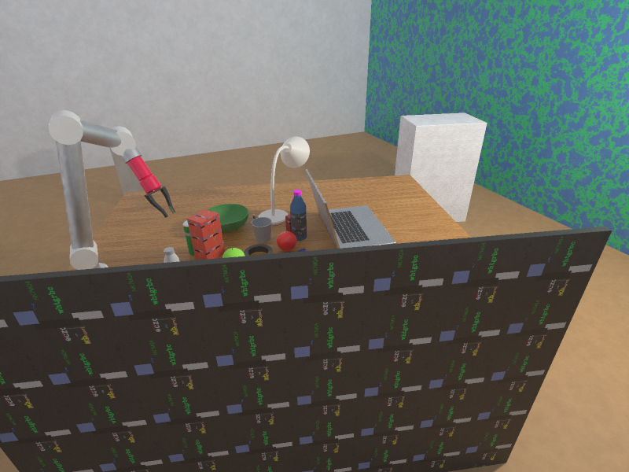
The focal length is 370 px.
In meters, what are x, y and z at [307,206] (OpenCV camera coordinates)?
(-0.032, -0.140, 1.758)

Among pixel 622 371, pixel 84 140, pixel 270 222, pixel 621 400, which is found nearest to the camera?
pixel 84 140

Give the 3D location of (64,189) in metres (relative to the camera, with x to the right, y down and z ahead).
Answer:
(-0.753, -0.141, 1.110)

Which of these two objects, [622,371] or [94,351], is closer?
[94,351]

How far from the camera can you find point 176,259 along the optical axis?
47.51 inches

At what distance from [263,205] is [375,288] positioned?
1017 mm

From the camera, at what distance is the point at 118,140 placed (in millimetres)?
1203

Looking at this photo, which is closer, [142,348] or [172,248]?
[142,348]

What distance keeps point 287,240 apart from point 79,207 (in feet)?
2.223

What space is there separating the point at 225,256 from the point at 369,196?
85.7 cm

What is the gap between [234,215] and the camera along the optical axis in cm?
164.1

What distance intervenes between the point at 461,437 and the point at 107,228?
160.8cm

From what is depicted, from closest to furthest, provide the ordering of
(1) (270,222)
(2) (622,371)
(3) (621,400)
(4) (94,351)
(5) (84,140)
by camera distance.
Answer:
(4) (94,351), (5) (84,140), (1) (270,222), (3) (621,400), (2) (622,371)

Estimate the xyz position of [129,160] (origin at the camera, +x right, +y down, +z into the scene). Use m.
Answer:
(-0.623, -0.255, 1.242)

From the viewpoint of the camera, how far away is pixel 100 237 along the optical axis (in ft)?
5.015

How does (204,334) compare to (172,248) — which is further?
(172,248)

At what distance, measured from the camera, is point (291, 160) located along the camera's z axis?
5.591 ft

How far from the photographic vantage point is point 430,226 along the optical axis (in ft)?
5.152

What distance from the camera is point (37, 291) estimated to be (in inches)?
29.88

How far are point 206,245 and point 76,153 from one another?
0.479 meters

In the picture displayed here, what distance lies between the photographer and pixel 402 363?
1.024 meters

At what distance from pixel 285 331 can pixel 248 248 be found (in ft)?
1.816

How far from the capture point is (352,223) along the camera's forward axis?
1585 millimetres
